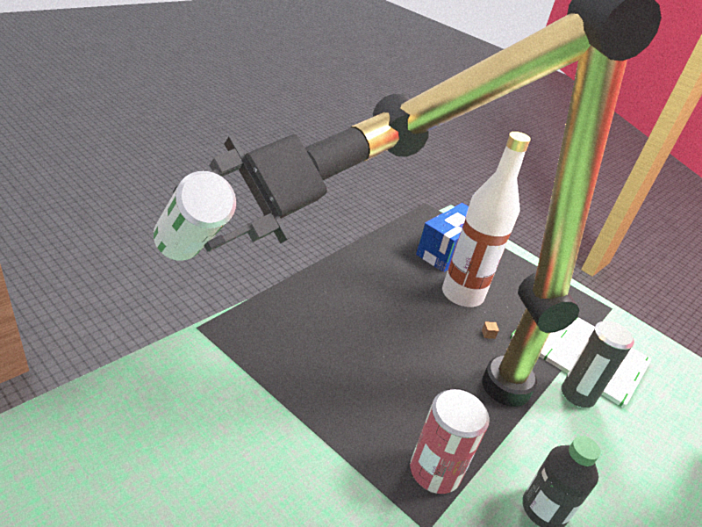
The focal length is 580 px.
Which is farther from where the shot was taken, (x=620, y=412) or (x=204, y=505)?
(x=620, y=412)

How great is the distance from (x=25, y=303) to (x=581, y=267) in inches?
92.30

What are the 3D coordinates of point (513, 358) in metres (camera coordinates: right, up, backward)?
(0.225, -0.131, -0.796)

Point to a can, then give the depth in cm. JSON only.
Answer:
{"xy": [194, 215], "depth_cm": 49.7}

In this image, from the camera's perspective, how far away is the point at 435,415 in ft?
2.109

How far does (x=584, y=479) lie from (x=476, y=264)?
386mm

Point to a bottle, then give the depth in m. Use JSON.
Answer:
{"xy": [486, 229], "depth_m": 0.895}

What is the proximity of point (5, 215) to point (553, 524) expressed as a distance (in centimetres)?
241.9

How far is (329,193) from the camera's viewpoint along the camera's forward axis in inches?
114.35

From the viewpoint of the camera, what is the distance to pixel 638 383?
0.910 meters

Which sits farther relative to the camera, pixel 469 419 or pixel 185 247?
pixel 469 419

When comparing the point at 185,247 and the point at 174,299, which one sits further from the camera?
the point at 174,299

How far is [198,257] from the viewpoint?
2.350 m

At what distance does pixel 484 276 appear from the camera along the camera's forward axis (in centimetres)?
95.1

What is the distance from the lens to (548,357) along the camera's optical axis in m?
0.910

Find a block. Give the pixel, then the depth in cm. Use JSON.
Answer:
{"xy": [490, 330], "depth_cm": 92.4}

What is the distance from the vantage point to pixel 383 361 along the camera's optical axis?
859 mm

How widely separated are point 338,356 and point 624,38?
1.797 ft

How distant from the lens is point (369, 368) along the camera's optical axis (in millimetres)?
844

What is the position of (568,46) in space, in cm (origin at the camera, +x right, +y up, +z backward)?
(20.1, 20.0, -53.4)
